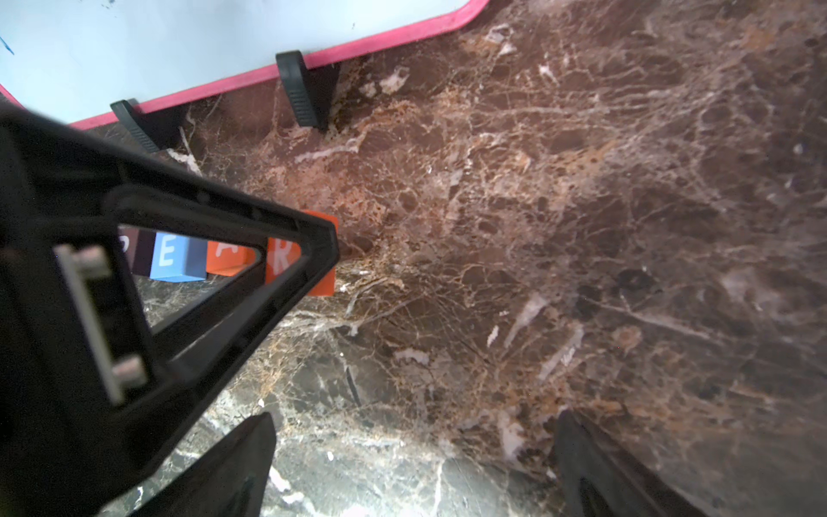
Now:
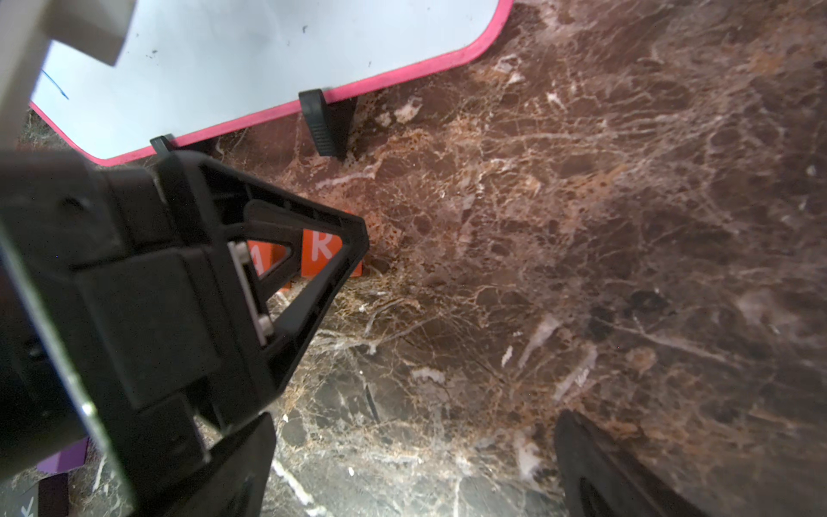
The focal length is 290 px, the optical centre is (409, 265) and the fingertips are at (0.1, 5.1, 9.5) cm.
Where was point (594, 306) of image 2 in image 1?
[581, 285]
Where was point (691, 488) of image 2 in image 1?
[672, 464]
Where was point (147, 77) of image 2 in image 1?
[105, 32]
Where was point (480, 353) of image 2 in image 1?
[465, 333]
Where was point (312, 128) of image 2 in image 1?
[291, 97]
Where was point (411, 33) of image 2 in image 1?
out of view
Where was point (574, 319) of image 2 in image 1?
[561, 298]
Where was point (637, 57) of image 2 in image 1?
[631, 30]
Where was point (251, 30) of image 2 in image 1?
out of view
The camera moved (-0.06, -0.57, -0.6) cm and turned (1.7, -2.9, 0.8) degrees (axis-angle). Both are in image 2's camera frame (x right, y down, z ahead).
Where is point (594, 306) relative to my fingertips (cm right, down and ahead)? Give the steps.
Match in image 1: (581, 285)
Lens distortion: small
Corrected for the turn = (581, 285) rotated by (-1.7, 2.9, -0.8) degrees = (602, 292)
Shift in y = 292 − 306 = -14 px
Pixels from centre = 292 − 265 = 27 px
Depth = (focal length × move down − pixels from centre × move ahead) ÷ shift = (290 × (-0.57) − 27 × (-0.6)) ÷ (-14) = (-165.3 − (-16.2)) ÷ (-14) = -149.1 ÷ (-14) = 10.7 cm
Right of the camera = (x − centre x) × depth ÷ focal length = (594 − 409) × 10.7 ÷ 290 = 6.8 cm
Down from the camera = (y − centre y) × depth ÷ focal length = (306 − 265) × 10.7 ÷ 290 = 1.5 cm
From the fingertips = (right, down, depth) − fingertips = (6.8, 1.5, 10.7) − (0.1, 5.1, 9.5) = (6.7, -3.6, 1.2) cm
Is that point where the fingertips would close? no
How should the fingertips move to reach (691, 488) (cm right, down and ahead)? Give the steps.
Match in image 1: (672, 464)
Lens distortion: small
Corrected for the turn = (672, 464) rotated by (-1.7, 2.9, -0.8) degrees = (709, 483)
Shift in x = 709 − 691 = 18 px
Pixels from centre = 709 − 409 = 300 px
Depth = (focal length × move right − pixels from centre × move ahead) ÷ shift = (290 × (-0.06) − 300 × (-0.6)) ÷ 18 = (-17.4 − (-180)) ÷ 18 = 162.6 ÷ 18 = 9.0 cm
Right of the camera ≈ 8.8 cm
Down from the camera ≈ 6.5 cm
From the fingertips = (right, down, depth) − fingertips = (8.8, 6.5, 9.0) − (0.1, 5.1, 9.5) = (8.7, 1.4, -0.5) cm
Is that point where the fingertips would close? no
